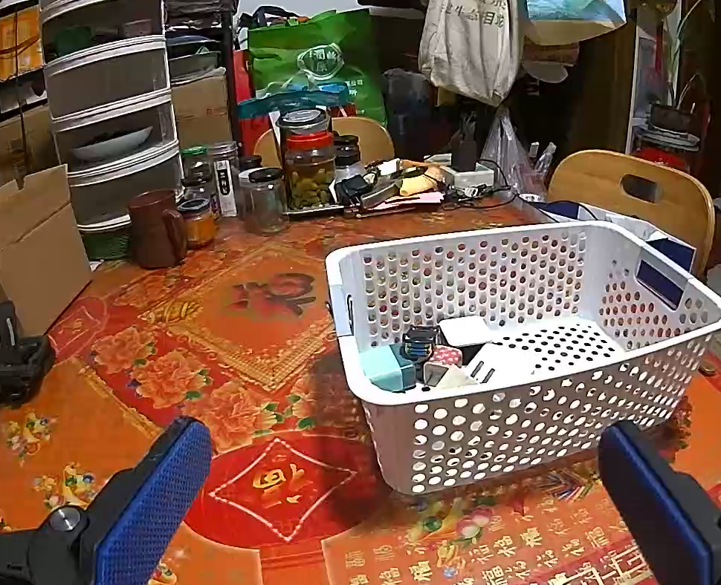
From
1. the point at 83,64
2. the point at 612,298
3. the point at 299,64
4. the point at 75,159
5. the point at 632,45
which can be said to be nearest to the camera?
the point at 612,298

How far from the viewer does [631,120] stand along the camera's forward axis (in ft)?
6.476

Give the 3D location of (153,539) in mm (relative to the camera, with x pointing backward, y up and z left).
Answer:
(-82, -53, 46)

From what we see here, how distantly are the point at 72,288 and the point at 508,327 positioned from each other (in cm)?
64.4

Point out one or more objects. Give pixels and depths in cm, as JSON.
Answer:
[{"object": "brown mug", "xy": [158, 230], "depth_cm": 68.2}, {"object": "red patterned round table", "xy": [285, 534], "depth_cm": 30.6}, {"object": "white box", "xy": [467, 331], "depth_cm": 43.9}, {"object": "teal box", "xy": [389, 370], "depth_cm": 40.2}, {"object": "cardboard box", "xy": [15, 249], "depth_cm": 48.6}, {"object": "white perforated basket", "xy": [566, 416], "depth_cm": 27.8}]

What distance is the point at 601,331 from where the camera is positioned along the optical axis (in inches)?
18.11

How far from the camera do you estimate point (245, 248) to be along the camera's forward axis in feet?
2.451

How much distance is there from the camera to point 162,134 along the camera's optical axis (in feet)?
2.478

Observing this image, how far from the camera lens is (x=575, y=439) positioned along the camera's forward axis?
1.002 feet

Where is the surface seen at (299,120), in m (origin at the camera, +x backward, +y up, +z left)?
(-0.815, 0.323, 0.119)

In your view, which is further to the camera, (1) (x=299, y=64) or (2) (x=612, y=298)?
(1) (x=299, y=64)

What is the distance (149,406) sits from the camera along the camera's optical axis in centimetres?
43.3

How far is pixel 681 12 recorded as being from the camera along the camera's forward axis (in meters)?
1.705

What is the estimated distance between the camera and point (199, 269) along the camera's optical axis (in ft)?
2.273

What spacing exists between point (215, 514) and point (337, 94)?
1171 millimetres

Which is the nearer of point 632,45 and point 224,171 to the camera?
point 224,171

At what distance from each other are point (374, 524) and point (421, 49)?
3.357 feet

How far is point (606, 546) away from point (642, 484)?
258 mm
